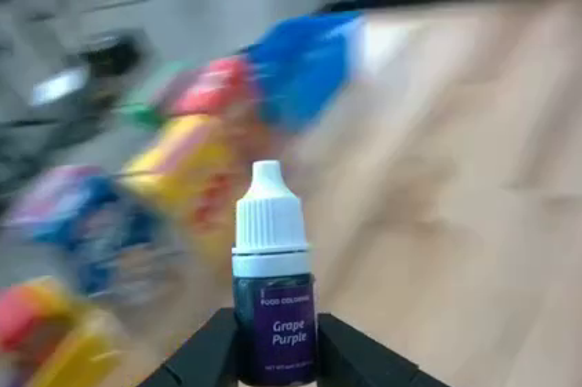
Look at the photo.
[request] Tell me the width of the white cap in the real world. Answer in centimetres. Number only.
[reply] 1.5
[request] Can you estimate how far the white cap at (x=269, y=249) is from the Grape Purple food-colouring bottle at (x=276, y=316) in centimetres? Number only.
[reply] 1.4
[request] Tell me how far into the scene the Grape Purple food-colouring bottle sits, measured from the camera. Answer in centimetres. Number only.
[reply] 9.2
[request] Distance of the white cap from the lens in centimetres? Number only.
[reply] 9.3
